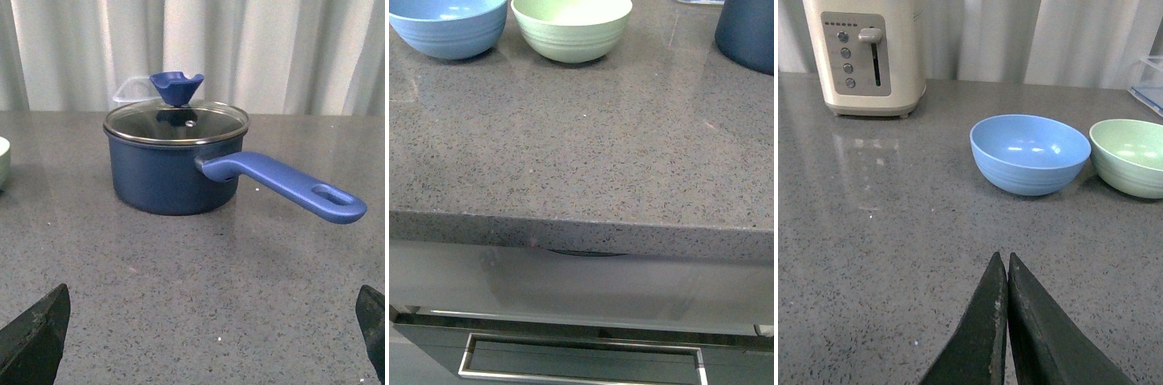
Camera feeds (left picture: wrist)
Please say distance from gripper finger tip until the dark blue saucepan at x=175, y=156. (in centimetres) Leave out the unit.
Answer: 26.4
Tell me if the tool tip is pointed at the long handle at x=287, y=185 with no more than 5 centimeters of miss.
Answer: Nope.
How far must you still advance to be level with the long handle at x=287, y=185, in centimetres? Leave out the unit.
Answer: 15.1
